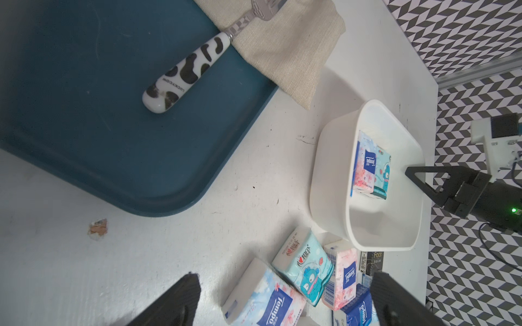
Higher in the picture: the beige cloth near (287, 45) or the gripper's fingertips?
The beige cloth near (287, 45)
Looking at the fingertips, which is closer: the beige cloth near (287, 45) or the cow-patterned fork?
The cow-patterned fork
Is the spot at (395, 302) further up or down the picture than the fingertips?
Down
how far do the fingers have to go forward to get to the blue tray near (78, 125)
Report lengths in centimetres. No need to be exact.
Around 5 cm
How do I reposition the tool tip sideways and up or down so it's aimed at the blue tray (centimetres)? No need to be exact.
Left by 12 cm, then up by 6 cm
